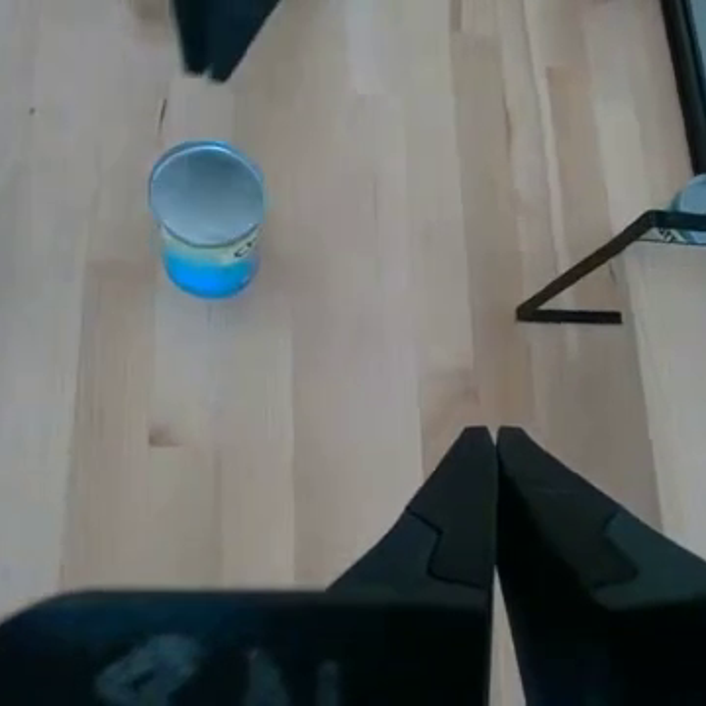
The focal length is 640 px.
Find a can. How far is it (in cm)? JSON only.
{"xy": [208, 193], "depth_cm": 38.3}
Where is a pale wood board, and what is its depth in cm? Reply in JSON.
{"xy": [73, 430], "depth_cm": 41.2}
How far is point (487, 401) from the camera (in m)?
0.50
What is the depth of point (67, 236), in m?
0.44
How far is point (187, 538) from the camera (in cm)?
41.3
